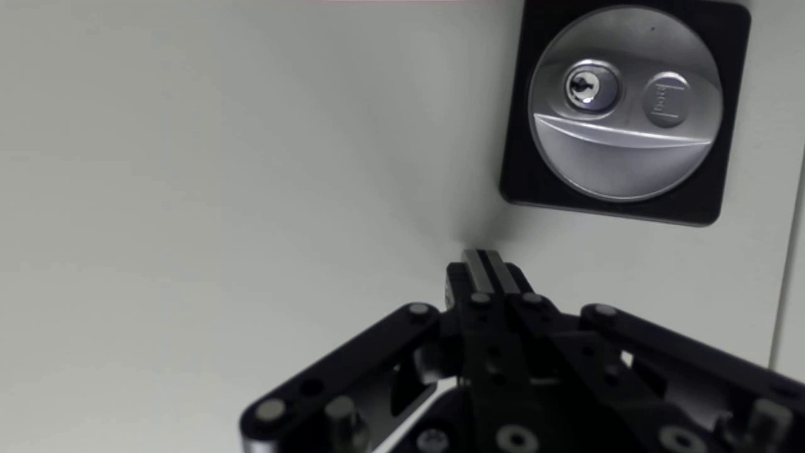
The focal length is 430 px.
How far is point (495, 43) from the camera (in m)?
0.17
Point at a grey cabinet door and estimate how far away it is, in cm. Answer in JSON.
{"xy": [251, 188], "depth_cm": 18.1}
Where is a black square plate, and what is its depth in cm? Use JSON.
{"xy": [688, 210], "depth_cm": 17.4}
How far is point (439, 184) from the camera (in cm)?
18.0
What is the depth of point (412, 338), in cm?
10.6
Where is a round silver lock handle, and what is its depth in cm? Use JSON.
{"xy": [619, 172], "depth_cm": 17.2}
